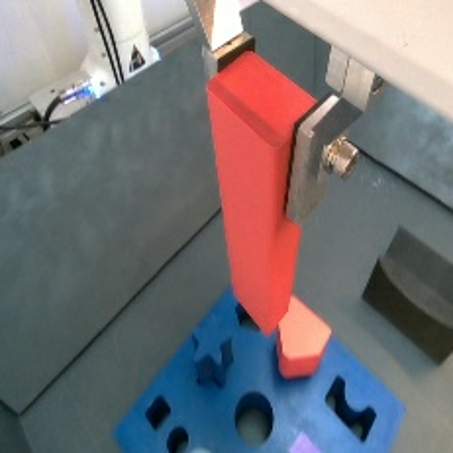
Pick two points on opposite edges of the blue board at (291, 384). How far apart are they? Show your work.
Real span ≈ 26.6 cm
Opposite edges: (151, 384), (383, 384)
Span in pixels = 383 - 151 = 232 px
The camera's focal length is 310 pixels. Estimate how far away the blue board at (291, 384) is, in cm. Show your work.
Distance = focal length × real span / span in pixels = 310 × 26.6 / 232 = 35.5 cm
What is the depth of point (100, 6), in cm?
50.0
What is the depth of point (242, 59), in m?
0.13
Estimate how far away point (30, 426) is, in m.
0.38
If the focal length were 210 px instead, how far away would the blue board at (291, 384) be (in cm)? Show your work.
Distance = focal length × real span / span in pixels = 210 × 26.6 / 232 = 24.1 cm
